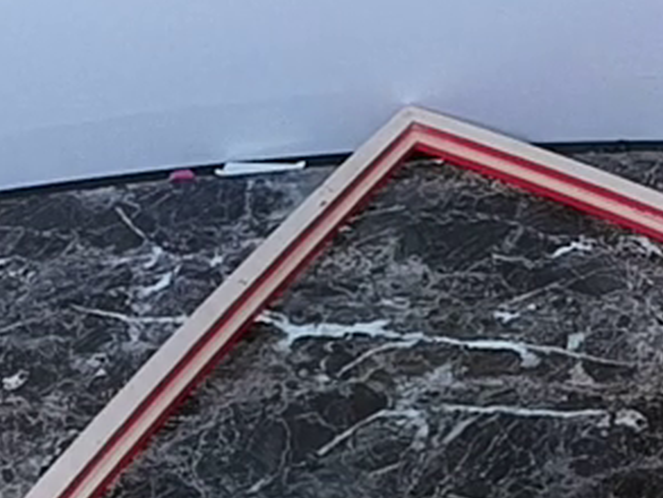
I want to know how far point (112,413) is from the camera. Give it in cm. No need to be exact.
38
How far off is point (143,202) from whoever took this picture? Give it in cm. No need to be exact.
53
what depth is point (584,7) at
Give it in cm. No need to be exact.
48
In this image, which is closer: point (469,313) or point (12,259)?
point (469,313)
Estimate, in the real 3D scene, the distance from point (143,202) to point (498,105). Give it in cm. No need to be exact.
26
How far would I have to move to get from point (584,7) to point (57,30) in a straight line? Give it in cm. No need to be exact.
35
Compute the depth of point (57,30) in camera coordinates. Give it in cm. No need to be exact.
50
